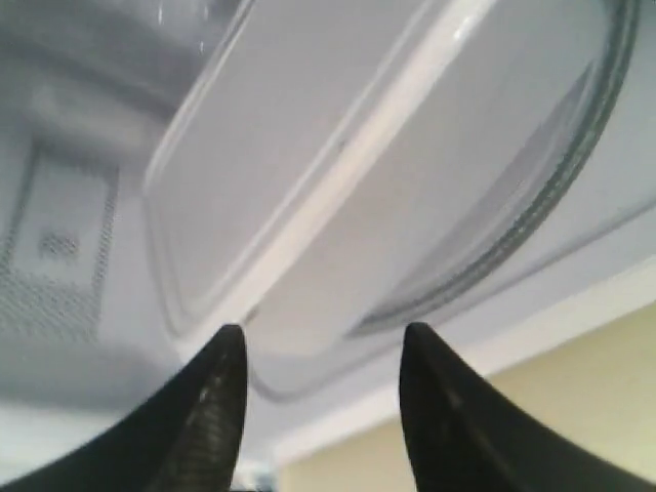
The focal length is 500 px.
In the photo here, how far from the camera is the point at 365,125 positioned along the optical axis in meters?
0.14

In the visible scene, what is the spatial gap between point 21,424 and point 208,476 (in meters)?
0.16

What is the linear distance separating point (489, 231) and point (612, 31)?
0.08m

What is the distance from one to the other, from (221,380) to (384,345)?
5.01 inches

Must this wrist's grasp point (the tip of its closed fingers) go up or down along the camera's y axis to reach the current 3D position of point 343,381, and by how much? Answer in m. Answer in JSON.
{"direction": "down", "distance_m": 0.037}

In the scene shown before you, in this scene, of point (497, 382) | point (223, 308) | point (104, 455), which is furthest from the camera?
point (497, 382)

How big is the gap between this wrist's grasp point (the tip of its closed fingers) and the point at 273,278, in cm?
5.2

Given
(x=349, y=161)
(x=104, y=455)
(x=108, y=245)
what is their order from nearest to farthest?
(x=104, y=455) → (x=349, y=161) → (x=108, y=245)

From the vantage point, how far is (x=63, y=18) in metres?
0.33

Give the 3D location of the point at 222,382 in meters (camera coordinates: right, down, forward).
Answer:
(-0.019, 0.029, 0.092)

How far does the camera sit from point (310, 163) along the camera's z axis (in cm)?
15.8

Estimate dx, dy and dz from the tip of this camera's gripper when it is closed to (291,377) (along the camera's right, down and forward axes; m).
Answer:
(-0.016, 0.042, 0.123)

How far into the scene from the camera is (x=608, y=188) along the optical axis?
15.9 cm

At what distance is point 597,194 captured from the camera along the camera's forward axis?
16.2 centimetres

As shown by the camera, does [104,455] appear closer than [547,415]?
Yes

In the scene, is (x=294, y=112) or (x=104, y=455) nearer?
(x=104, y=455)

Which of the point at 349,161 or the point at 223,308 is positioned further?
the point at 223,308

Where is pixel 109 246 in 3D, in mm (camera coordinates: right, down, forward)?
(-129, 13, 302)

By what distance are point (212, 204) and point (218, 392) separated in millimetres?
122

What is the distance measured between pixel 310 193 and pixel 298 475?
0.19m

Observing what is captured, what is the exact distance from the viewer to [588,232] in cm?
16.1

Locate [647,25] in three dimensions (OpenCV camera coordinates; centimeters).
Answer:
(10.0, -6.2, 15.9)

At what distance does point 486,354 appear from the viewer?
18.1 centimetres

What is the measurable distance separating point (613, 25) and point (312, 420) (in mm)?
199

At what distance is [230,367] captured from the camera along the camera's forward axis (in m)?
0.10

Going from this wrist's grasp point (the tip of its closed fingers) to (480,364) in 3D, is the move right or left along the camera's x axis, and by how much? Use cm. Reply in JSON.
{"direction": "right", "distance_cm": 5.6}

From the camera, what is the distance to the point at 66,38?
1.100 ft
